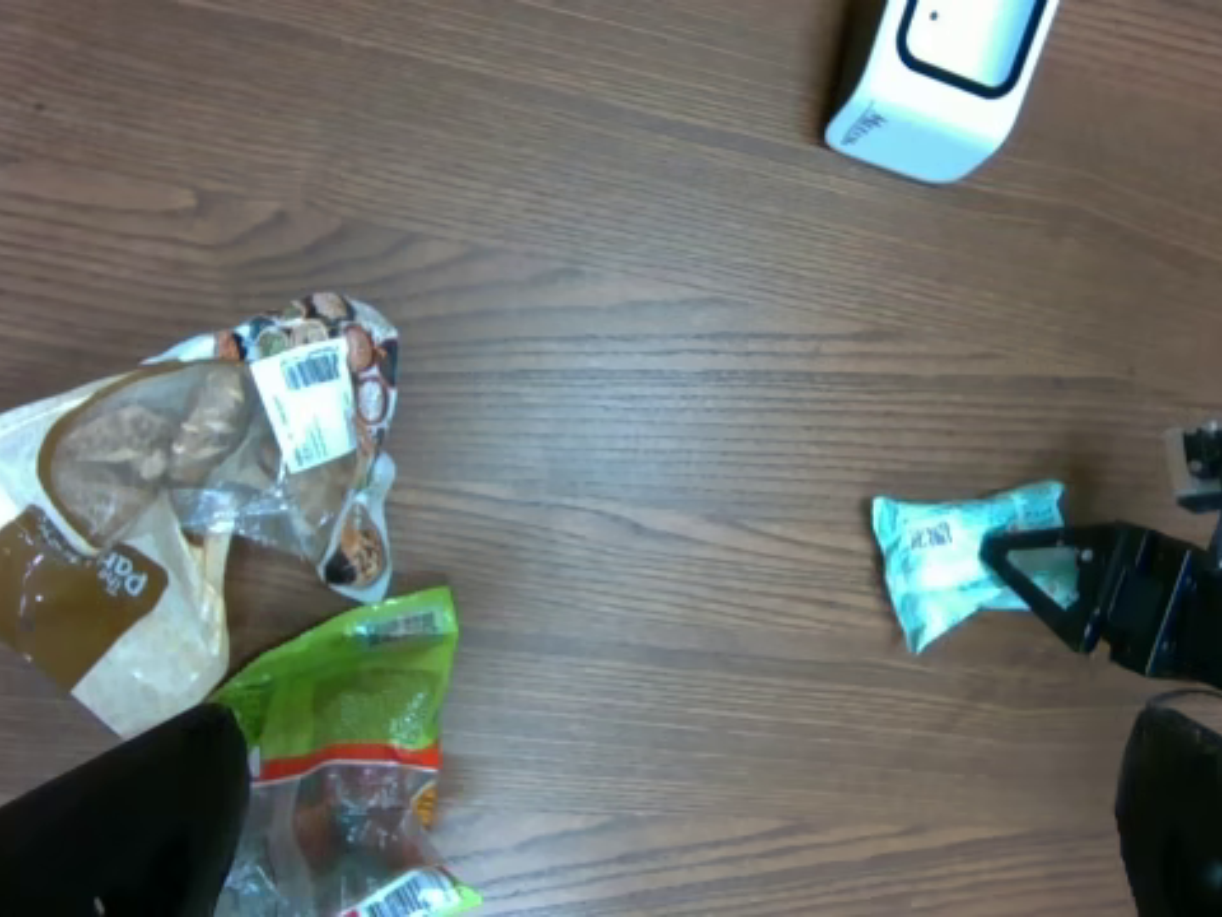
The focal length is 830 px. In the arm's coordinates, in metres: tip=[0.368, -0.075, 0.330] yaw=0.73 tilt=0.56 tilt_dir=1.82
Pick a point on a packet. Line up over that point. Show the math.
Packet: pixel (337, 699)
Where the gripper would land: (482, 550)
Error right in the picture ≈ -0.064 m
Error up in the picture ≈ -0.064 m
Picture right, in the arm's axes = (cos(yaw), sin(yaw)) = (cos(0.73), sin(0.73)) = (0.745, 0.667)
Picture up, in the arm's axes = (-sin(yaw), cos(yaw)) = (-0.667, 0.745)
Move = error right × picture right + error up × picture up = -0.064 × (0.745, 0.667) + (-0.064) × (-0.667, 0.745) = (-0.005, -0.090) m
Goal = tip + move = (0.368, -0.075) + (-0.005, -0.090) = (0.363, -0.165) m
Length of the move = √((-0.005)² + (-0.090)²) = 0.090 m
Lined up before moving (within 0.02 m)? 0.090 ≥ 0.02, so no
